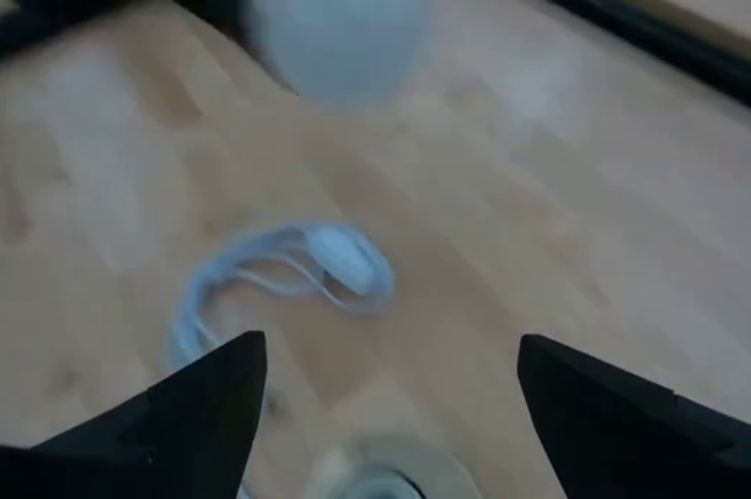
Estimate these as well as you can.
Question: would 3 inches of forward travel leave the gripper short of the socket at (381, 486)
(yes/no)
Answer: yes

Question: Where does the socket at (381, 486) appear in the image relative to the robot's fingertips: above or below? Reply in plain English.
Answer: The socket at (381, 486) appears below the robot's fingertips in the image.

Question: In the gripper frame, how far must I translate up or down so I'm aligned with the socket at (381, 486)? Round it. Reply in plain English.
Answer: Estimate: 6 inches down.

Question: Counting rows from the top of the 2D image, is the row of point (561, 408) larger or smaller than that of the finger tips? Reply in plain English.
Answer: The row number is larger for point (561, 408).

